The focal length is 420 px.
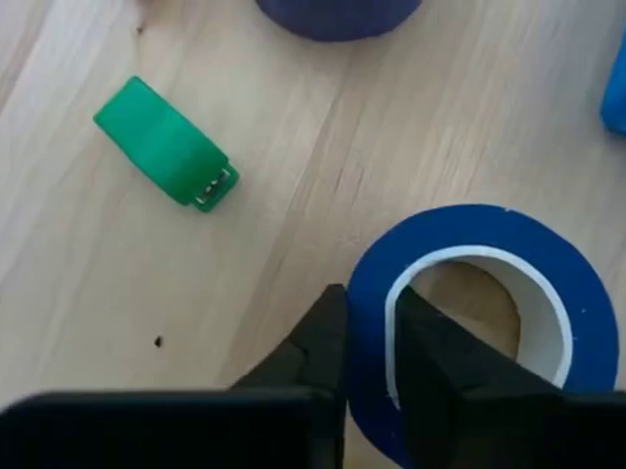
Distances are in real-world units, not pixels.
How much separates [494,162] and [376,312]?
0.059 metres

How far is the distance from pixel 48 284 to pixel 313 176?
0.269ft

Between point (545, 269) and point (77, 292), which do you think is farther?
point (77, 292)

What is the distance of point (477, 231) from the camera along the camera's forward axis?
0.100 m

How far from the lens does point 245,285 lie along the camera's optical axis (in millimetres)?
120

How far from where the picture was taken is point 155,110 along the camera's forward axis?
0.109 metres

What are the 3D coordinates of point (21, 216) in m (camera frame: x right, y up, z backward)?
(-0.085, 0.005, -0.126)

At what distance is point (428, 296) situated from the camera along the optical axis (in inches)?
4.56

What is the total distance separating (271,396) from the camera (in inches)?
1.39

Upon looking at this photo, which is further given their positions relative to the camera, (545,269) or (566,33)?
(566,33)

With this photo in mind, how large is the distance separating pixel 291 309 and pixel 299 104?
0.060 meters

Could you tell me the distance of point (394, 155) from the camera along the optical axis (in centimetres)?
12.2

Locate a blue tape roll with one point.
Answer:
(477, 325)

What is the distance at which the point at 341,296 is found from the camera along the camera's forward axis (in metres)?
0.097

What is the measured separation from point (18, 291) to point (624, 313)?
17.1 cm

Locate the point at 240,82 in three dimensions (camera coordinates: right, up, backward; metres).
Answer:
(-0.022, 0.045, -0.128)

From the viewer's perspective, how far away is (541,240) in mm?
99
